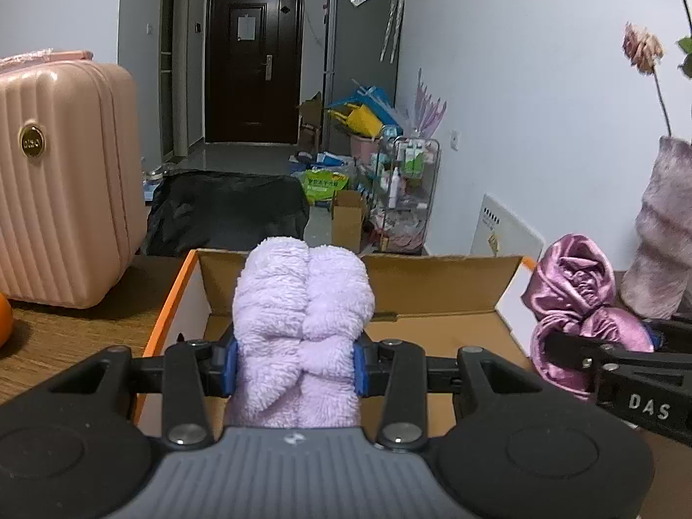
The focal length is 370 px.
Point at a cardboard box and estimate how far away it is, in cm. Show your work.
Position in the image: (348, 208)
Edge pixels: (332, 218), (362, 223)
Apparent size = √((362 − 332)² + (223 − 218)²) = 30 px
Real size ≈ 17.3 cm
Distance from the camera = focal length × real size ÷ apparent size = 370 × 17.3 ÷ 30 = 213.4 cm
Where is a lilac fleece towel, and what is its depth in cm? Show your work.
Position in the image: (302, 303)
Edge pixels: (235, 329), (357, 337)
Apparent size = √((357 − 235)² + (337 − 329)²) = 122 px
Real size ≈ 4.4 cm
Distance from the camera = focal length × real size ÷ apparent size = 370 × 4.4 ÷ 122 = 13.3 cm
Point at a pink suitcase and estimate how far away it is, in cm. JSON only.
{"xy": [22, 174], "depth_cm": 24.9}
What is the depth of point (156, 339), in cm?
20.7
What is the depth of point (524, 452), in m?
0.047
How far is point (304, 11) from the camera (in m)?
3.871
